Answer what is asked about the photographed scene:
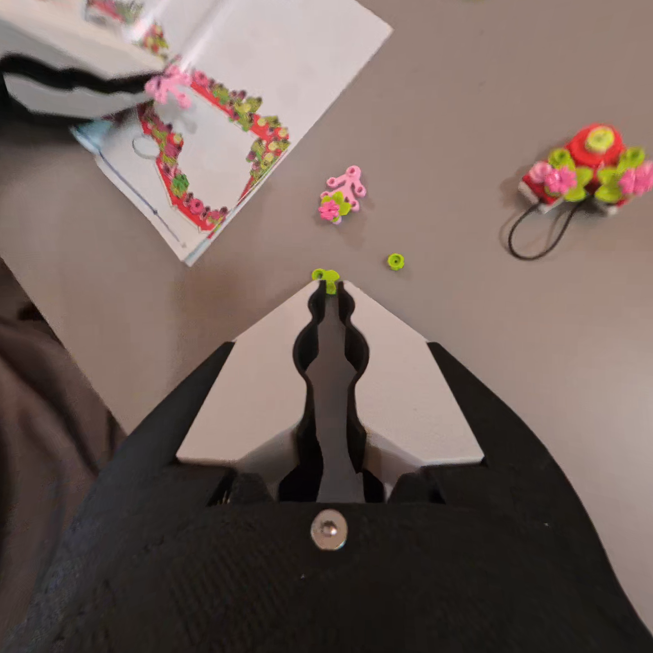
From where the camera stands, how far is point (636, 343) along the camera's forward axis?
0.119m

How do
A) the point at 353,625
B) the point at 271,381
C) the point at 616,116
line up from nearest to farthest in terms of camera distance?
the point at 353,625 → the point at 271,381 → the point at 616,116

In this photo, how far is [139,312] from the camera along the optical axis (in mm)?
196

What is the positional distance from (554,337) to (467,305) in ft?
0.116

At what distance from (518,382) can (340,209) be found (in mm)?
112

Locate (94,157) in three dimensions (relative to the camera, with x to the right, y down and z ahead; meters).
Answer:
(-0.161, -0.118, 0.217)

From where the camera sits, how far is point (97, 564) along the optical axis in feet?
0.172

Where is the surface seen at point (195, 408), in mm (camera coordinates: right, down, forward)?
(-31, 19, 77)

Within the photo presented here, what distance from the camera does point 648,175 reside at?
0.348 ft

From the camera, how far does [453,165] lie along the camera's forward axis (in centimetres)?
14.4

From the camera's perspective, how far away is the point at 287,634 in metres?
0.042

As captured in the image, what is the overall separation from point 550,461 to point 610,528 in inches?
3.67

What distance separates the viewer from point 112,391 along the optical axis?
197mm

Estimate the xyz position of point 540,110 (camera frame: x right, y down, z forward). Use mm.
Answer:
(95, -97, 134)

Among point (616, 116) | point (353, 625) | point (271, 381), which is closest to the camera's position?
point (353, 625)

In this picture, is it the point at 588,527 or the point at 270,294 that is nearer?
the point at 588,527

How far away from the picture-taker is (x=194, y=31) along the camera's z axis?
0.194 meters

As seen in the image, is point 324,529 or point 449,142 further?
point 449,142

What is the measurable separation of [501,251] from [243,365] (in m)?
0.119

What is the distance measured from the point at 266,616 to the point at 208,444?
3.3cm

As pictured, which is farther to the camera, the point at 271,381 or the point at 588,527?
the point at 271,381

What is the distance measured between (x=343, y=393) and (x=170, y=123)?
0.194 meters

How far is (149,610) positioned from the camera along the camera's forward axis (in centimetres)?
4.5
